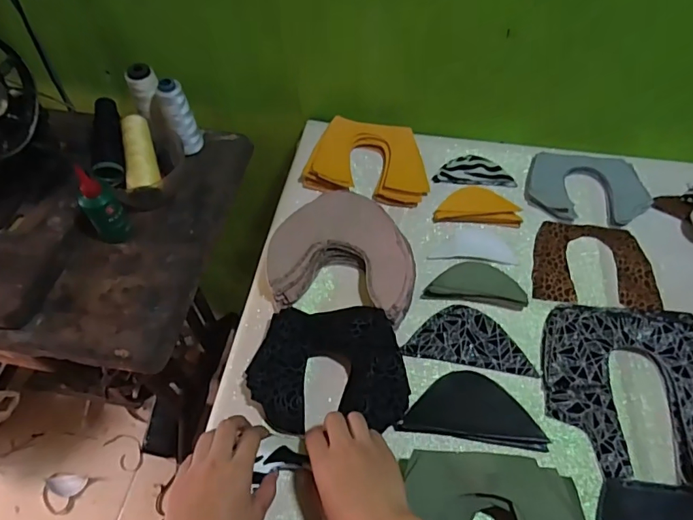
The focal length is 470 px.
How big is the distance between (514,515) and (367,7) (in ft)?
1.88

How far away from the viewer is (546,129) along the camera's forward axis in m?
0.70

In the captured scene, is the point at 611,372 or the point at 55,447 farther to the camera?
the point at 55,447

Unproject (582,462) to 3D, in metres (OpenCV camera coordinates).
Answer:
(0.233, 0.200, 0.466)

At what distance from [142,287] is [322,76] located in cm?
37.8

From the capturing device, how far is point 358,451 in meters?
0.42

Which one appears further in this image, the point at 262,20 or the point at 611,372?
the point at 262,20

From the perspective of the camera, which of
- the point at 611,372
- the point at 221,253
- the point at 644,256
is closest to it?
the point at 611,372

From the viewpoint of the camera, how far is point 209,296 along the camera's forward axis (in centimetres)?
110.0

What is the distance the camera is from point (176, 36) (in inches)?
25.36

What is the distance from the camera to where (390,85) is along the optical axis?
2.163 feet

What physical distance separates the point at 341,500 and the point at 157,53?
2.022ft

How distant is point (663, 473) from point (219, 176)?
2.073 ft

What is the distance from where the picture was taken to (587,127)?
68.8 cm

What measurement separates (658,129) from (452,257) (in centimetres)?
35.5

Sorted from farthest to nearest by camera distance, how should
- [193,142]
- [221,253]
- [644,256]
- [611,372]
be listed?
[221,253], [193,142], [644,256], [611,372]

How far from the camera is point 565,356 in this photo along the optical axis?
515 mm

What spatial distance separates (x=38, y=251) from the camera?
1.941 feet

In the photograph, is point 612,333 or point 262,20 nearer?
point 612,333

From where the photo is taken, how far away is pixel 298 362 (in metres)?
0.51

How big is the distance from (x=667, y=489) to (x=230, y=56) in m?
0.73

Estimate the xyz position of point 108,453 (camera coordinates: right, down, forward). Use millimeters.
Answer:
(-575, 465, 1142)

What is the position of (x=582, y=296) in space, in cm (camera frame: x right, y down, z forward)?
(28.7, 4.4, 57.4)
